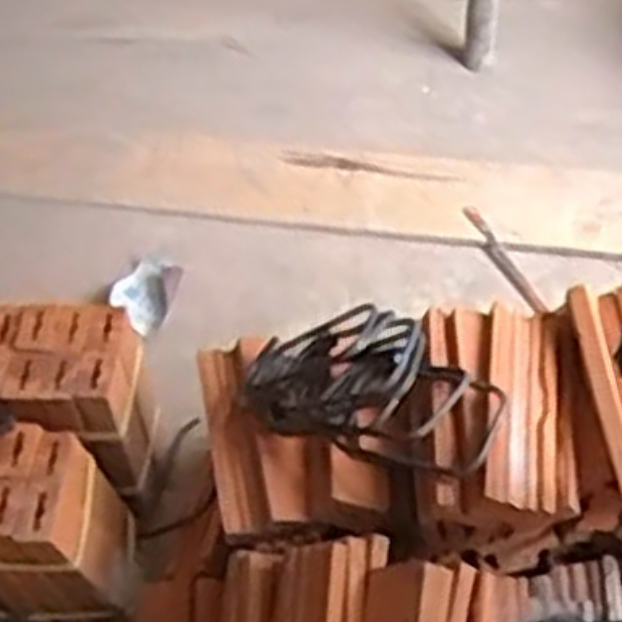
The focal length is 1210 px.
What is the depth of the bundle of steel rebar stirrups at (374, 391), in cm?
116.6
